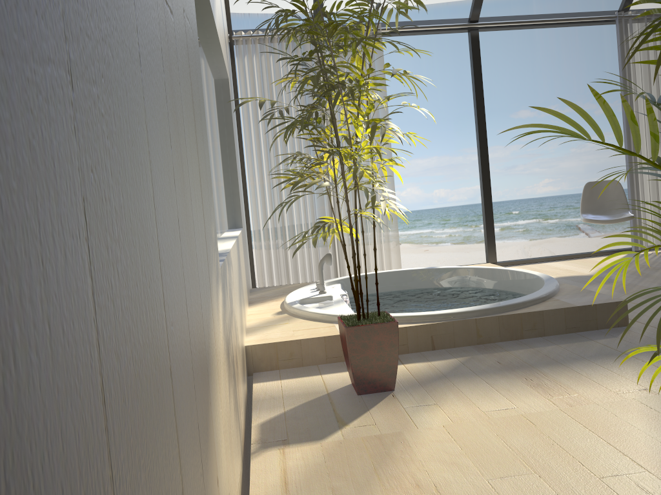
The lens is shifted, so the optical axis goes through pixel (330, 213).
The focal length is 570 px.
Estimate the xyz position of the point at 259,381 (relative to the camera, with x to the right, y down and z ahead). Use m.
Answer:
(-0.30, 0.71, 2.39)

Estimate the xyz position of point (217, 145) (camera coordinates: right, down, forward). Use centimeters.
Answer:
(-53, -32, 267)

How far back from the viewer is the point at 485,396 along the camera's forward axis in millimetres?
2012

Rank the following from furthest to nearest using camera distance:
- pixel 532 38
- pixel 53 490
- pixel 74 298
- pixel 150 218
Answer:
1. pixel 532 38
2. pixel 150 218
3. pixel 74 298
4. pixel 53 490

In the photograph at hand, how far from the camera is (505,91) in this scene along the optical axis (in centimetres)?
1499

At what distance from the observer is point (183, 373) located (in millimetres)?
742

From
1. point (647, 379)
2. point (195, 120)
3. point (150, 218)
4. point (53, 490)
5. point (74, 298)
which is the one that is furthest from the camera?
point (647, 379)

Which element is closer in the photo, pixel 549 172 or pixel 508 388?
pixel 508 388

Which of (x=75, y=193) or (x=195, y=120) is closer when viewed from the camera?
(x=75, y=193)

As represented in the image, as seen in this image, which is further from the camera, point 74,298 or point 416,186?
point 416,186

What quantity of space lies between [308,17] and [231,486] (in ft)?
5.26

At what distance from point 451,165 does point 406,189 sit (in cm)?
134

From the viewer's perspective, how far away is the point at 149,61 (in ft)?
2.32

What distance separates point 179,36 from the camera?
3.47 feet

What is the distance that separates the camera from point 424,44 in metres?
15.1

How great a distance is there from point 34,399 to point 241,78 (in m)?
4.45

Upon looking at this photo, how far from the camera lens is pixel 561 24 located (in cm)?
495

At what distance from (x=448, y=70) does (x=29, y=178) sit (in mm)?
15642

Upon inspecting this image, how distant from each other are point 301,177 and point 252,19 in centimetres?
1340

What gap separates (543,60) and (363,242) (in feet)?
47.1

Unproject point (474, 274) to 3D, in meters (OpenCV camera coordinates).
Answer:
(1.00, 0.43, 4.00)

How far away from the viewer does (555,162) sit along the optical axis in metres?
14.9

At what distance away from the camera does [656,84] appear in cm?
496
